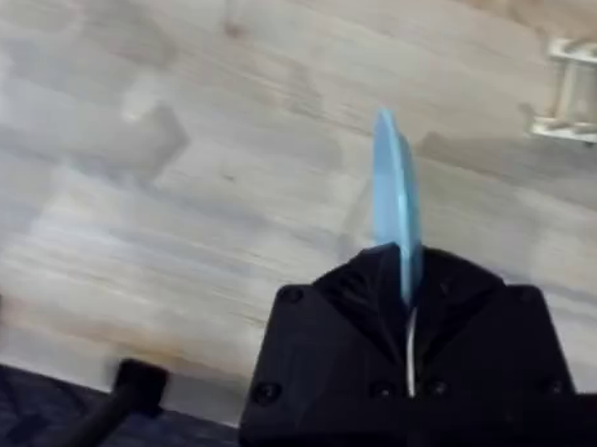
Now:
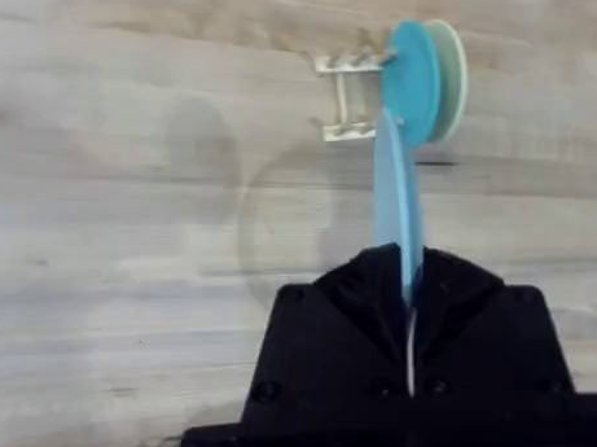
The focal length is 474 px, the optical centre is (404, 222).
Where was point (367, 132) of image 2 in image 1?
[584, 135]
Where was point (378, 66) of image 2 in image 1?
out of view
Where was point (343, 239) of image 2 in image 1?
[516, 243]
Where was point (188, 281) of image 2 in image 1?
[350, 238]
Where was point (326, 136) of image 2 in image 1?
[536, 128]
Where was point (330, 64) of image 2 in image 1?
[567, 48]
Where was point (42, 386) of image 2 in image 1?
[197, 293]
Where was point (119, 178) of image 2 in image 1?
[319, 117]
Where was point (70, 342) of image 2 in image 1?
[231, 261]
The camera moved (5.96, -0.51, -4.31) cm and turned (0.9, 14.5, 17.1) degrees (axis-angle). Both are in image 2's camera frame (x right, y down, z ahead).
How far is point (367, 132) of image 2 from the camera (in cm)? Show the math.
In image 1: (584, 135)
Lens distortion: small
Corrected for the turn = (584, 135) rotated by (-0.9, -14.5, -17.1) degrees = (428, 118)
Parallax in x = 428 - 367 = 61 px
Pixels from centre = 428 - 404 = 24 px
Depth = (focal length * move right - pixels from centre * move ahead) / parallax = (474 * 5.96 - 24 * (-4.31)) / 61 = (2825.04 - (-103.44)) / 61 = 2928.48 / 61 = 48.0 cm
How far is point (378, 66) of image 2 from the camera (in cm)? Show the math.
In image 1: out of view, so can't triangulate
Depth ≈ 48.8 cm
